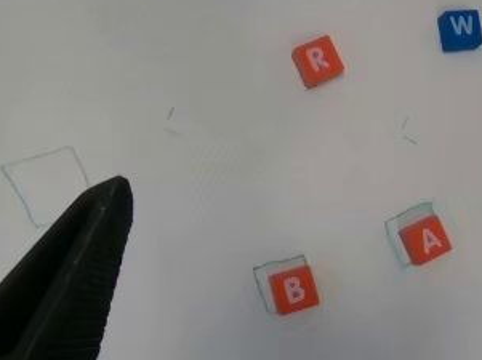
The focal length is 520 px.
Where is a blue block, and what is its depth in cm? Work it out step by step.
Pixel: (460, 29)
Opposite edges: (440, 33), (481, 28)
Apparent span = sqrt((481 - 440)^2 + (33 - 28)^2) = 41 px
Actual span: about 3.4 cm
Depth = focal length * actual span / apparent span = 520 * 3.4 / 41 = 43.1 cm
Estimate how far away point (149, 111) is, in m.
0.378
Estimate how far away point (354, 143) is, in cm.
40.7
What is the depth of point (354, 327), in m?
0.392
